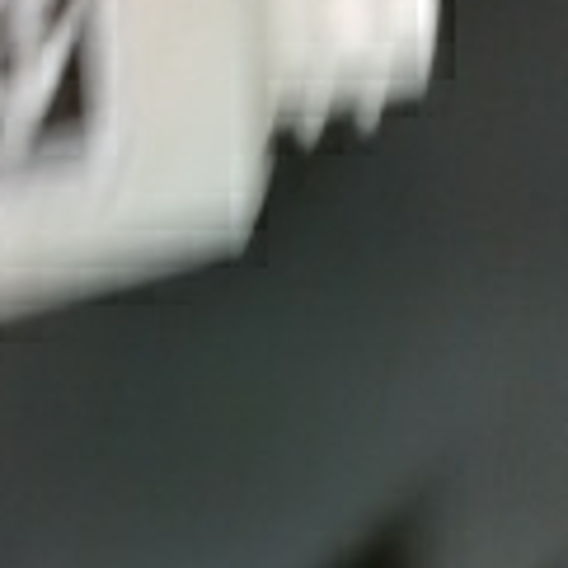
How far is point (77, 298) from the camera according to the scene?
0.455 ft

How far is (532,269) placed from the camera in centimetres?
15.8

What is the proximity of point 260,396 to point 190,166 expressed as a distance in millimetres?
43

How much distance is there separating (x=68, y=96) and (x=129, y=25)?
1.0 centimetres

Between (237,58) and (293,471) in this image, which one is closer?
(237,58)

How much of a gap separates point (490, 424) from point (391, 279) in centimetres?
2.8

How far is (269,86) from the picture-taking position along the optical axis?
0.119 m

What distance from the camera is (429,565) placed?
15.6 centimetres

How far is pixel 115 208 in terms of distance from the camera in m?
0.111

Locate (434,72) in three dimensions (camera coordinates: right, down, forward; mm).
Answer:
(30, -23, 152)

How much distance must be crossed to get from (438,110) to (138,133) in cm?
6.8

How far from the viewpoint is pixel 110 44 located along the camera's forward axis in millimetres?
107

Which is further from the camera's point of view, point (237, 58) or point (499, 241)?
point (499, 241)

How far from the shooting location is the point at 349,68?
12.4cm

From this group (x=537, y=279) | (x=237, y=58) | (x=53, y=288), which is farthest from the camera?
(x=537, y=279)

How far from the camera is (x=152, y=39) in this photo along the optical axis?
108 mm

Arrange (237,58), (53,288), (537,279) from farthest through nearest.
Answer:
(537,279)
(53,288)
(237,58)

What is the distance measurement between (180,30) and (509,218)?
0.078 m

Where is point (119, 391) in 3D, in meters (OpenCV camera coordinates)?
(-0.032, 0.012, 0.141)

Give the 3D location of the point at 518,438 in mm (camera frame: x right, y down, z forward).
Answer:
(49, 19, 159)

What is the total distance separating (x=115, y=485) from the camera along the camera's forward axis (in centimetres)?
14.1

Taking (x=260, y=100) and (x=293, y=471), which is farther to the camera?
(x=293, y=471)
